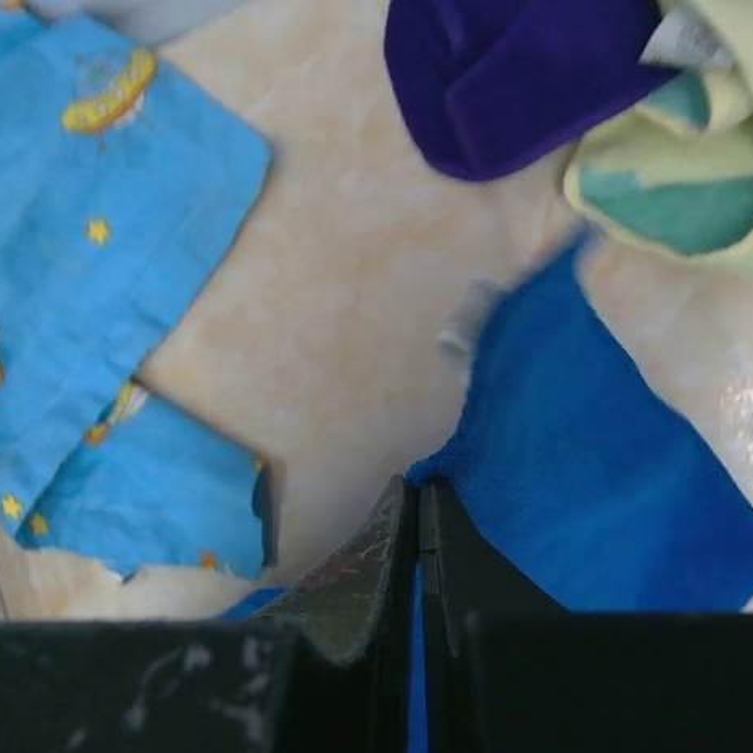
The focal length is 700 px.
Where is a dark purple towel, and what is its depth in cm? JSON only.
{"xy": [515, 71], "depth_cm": 26.2}
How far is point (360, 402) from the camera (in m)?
0.33
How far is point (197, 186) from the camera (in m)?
0.33
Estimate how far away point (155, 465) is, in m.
0.34
